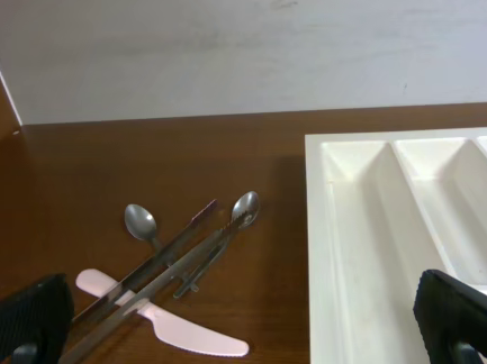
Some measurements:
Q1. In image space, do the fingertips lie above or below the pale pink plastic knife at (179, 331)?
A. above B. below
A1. A

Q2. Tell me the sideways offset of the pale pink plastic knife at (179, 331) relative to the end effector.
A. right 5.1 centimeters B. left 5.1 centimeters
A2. B

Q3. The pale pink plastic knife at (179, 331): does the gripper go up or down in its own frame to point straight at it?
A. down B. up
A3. A

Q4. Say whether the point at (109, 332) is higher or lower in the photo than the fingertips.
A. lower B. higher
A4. A

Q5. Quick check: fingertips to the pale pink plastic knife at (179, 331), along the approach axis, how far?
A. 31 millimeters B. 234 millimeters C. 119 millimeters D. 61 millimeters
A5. C

